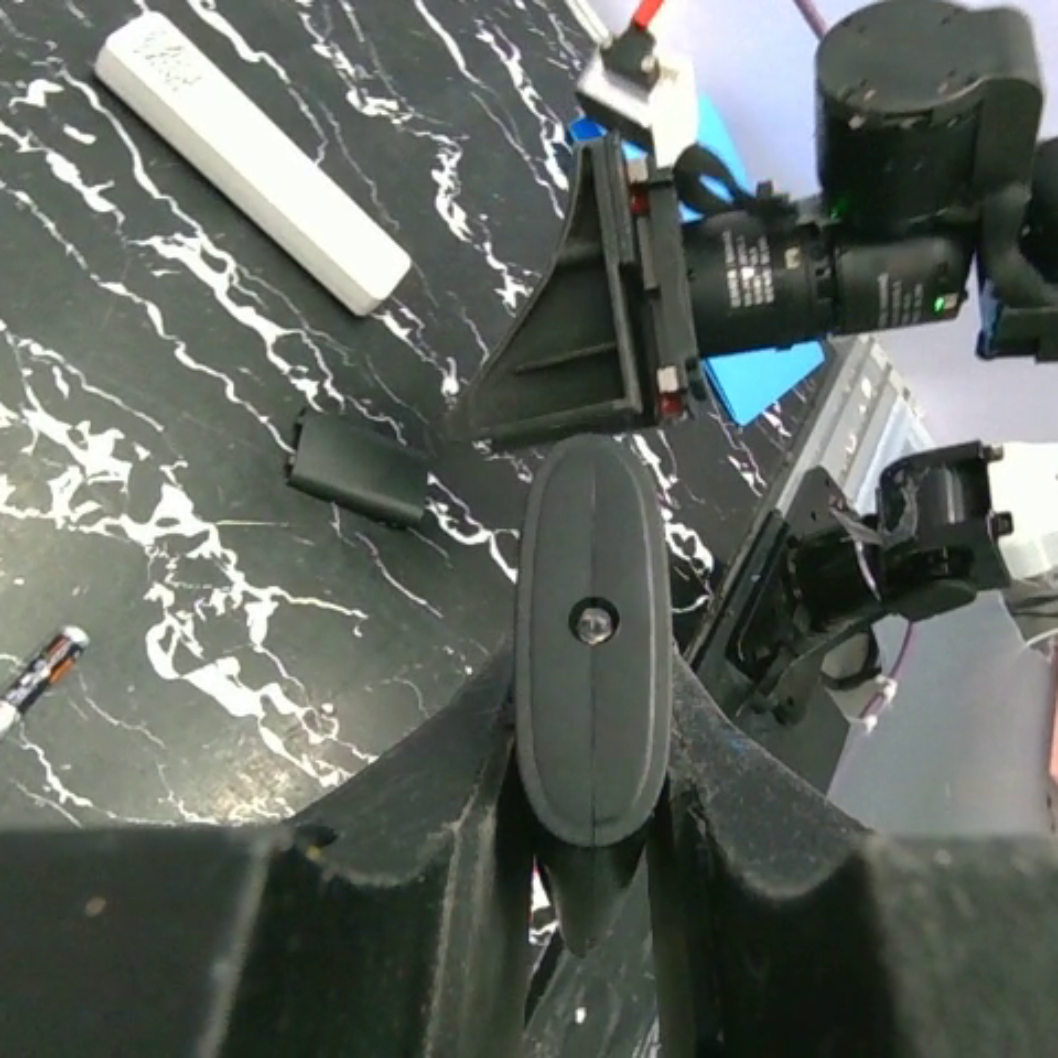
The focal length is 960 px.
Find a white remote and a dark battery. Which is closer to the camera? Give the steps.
White remote: pixel (157, 71), depth ≈ 39.4 cm
Dark battery: pixel (54, 662), depth ≈ 31.2 cm
Compare the depths: 31.2 < 39.4
Closer: dark battery
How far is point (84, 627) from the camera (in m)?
0.330
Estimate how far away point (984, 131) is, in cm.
31.0
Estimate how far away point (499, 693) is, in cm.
11.7
